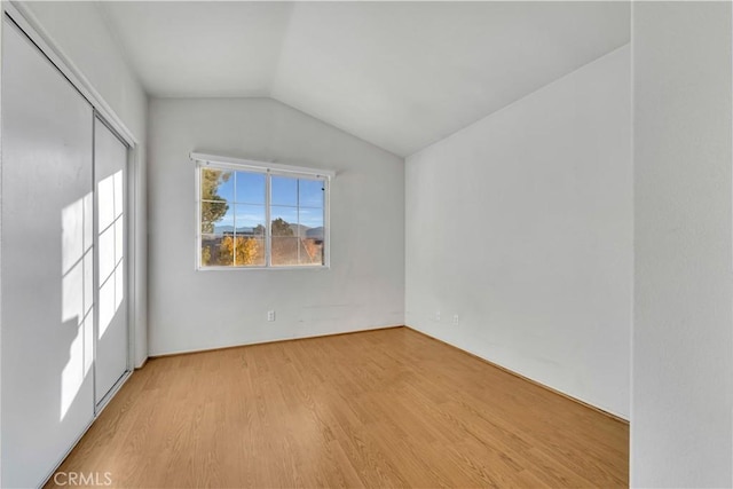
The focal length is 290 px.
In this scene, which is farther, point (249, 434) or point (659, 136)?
point (249, 434)

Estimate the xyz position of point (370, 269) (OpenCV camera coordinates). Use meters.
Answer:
(0.06, 0.35, 4.01)

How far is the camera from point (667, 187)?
66cm

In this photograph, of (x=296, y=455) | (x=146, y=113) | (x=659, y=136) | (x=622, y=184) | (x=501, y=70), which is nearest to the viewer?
(x=659, y=136)

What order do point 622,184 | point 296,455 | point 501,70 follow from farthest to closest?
point 501,70 > point 622,184 > point 296,455

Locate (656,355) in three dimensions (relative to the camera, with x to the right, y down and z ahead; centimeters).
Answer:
(68, 26, 68)

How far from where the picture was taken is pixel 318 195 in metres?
3.79

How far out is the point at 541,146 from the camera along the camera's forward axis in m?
2.42

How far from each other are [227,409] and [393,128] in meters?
3.26

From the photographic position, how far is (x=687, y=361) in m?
0.63

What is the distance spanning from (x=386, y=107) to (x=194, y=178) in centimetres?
221

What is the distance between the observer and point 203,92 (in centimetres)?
304

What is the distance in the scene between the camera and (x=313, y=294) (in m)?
3.67

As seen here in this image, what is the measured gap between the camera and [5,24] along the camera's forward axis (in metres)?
1.14

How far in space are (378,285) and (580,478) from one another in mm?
2828

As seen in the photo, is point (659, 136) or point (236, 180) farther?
point (236, 180)

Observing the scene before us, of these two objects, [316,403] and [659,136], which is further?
[316,403]

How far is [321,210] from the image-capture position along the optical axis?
380 cm

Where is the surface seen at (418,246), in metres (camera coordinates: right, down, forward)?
(0.71, 0.03, 3.97)

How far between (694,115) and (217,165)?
3547 mm

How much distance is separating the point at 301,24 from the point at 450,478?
3.15 meters

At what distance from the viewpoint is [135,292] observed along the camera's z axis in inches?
104

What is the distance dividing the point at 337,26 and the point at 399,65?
23.1 inches
